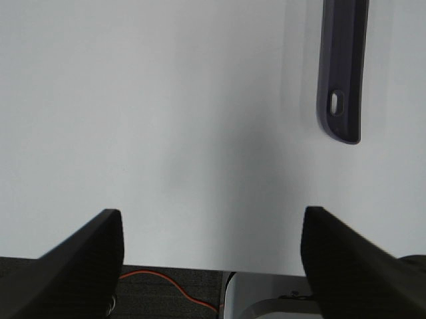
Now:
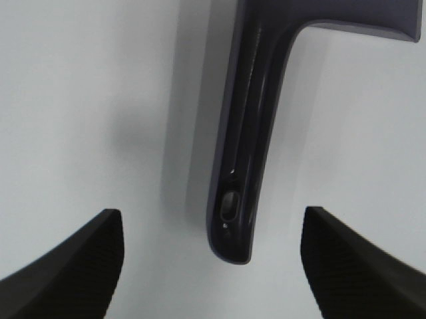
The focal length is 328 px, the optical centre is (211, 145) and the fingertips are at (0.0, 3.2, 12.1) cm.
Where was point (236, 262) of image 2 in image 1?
[348, 142]
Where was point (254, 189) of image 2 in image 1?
[356, 91]
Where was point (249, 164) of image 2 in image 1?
[349, 73]
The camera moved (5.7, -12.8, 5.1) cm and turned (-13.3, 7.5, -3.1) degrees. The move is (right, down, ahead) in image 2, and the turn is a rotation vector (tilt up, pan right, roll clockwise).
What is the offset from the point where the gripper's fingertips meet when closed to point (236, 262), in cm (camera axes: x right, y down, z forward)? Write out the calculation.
Same point in image 1: (348, 142)
Lens distortion: small
Without the rotation = (348, 142) rotated by (13.3, -7.5, 3.1) degrees = (305, 72)
Shift in y = 72 - 262 = -190 px
Pixels from centre = 72 - 145 = -73 px
Depth = (focal length * move down - pixels from centre * move ahead) / shift = (328 * (-12.8) - (-73) * 5.1) / (-190) = (-4198.4 - (-372.3)) / (-190) = -3826.1 / (-190) = 20.1 cm
Right of the camera = (x - centre x) * depth / focal length = (236 - 211) * 20.1 / 328 = 1.5 cm
Down from the camera = (y - centre y) * depth / focal length = (262 - 145) * 20.1 / 328 = 7.2 cm
From the fingertips = (right, down, depth) - fingertips = (1.5, 7.2, 20.1) - (0.0, 3.2, 12.1) = (1.5, 4.0, 8.0) cm
Between the fingers? no
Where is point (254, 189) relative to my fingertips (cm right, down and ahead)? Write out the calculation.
Same point in image 1: (356, 91)
Lens distortion: small
Without the rotation = (356, 91) rotated by (13.3, -7.5, 3.1) degrees = (319, 20)
Shift in y = 20 - 189 = -169 px
Pixels from centre = 20 - 145 = -125 px
Depth = (focal length * move down - pixels from centre * move ahead) / shift = (328 * (-12.8) - (-125) * 5.1) / (-169) = (-4198.4 - (-637.5)) / (-169) = -3560.9 / (-169) = 21.1 cm
Right of the camera = (x - centre x) * depth / focal length = (254 - 211) * 21.1 / 328 = 2.8 cm
Down from the camera = (y - centre y) * depth / focal length = (189 - 145) * 21.1 / 328 = 2.8 cm
From the fingertips = (right, down, depth) - fingertips = (2.8, 2.8, 21.1) - (0.0, 3.2, 12.1) = (2.8, -0.4, 9.0) cm
Between the fingers? no
